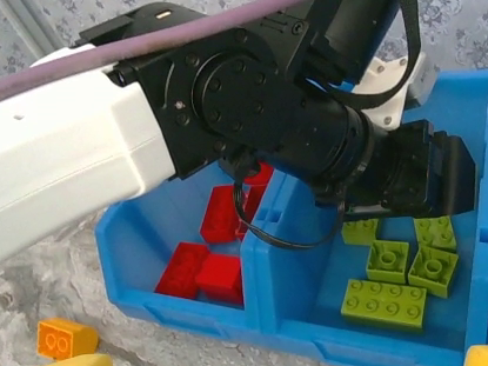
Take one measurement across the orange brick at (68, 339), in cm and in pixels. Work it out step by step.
Physical size ~ 5.7 cm
Opposite edges: (38, 339), (99, 339)
Size in pixels = 99 - 38 = 61 px
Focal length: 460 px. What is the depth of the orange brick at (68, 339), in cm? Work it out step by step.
Distance from the camera = focal length * physical size / size in pixels = 460 * 5.7 / 61 = 43.0 cm
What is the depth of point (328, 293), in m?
0.405
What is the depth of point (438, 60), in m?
0.547
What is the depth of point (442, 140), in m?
0.319
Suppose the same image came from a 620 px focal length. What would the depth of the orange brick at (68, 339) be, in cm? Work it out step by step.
Distance from the camera = focal length * physical size / size in pixels = 620 * 5.7 / 61 = 57.9 cm
